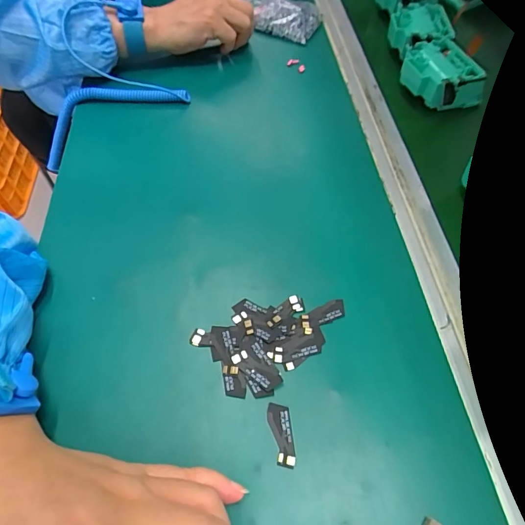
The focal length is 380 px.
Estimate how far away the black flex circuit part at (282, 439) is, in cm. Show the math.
Edges: (276, 403), (286, 467)
Real size ≈ 4.0 cm
Size in pixels = sqrt((286 - 276)^2 + (467 - 403)^2) = 65 px
Distance = focal length * real size / size in pixels = 380 * 4.0 / 65 = 23.4 cm
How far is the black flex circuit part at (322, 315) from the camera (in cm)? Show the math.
Edges: (301, 325), (344, 305)
Real size ≈ 3.5 cm
Size in pixels = sqrt((344 - 301)^2 + (325 - 305)^2) = 47 px
Distance = focal length * real size / size in pixels = 380 * 3.5 / 47 = 28.3 cm
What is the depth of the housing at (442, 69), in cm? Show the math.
Edges: (399, 75), (486, 75)
Real size ≈ 9.8 cm
Size in pixels = 486 - 399 = 87 px
Distance = focal length * real size / size in pixels = 380 * 9.8 / 87 = 42.8 cm
